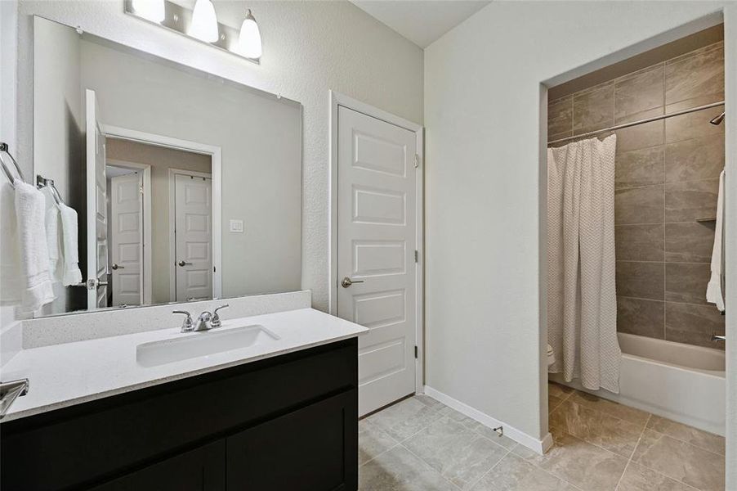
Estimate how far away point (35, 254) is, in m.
0.831
